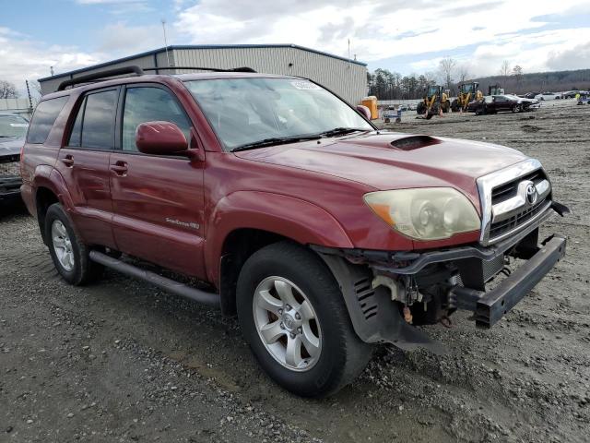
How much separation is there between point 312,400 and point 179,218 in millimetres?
1471

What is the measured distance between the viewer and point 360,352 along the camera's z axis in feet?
8.18

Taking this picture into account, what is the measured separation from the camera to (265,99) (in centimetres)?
360

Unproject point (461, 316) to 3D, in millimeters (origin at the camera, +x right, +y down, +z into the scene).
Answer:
(1283, 729, 3652)

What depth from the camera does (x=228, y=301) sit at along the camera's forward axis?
3.08 m

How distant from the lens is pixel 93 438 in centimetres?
254

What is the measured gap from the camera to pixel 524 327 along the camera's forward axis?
3424 mm

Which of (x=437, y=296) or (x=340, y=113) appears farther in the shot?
(x=340, y=113)

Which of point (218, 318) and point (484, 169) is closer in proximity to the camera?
point (484, 169)

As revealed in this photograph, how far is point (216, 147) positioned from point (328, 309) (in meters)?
1.30

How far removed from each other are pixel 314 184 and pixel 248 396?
4.43ft

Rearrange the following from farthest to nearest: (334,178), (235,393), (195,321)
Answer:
(195,321), (235,393), (334,178)

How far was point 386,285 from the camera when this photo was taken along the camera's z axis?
2.36 m

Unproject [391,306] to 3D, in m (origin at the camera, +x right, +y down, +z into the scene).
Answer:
(0.50, 0.45, 2.48)

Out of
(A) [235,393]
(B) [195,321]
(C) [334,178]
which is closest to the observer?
(C) [334,178]

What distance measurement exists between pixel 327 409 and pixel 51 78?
142 ft

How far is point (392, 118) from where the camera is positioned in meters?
36.8

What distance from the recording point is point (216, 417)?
2.66 m

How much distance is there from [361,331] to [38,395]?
211 centimetres

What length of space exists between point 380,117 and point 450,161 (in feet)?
128

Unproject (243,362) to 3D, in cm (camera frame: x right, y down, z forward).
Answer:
(-35, 96, 322)

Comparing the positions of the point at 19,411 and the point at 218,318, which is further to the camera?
the point at 218,318

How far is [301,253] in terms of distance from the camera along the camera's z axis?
2.56m
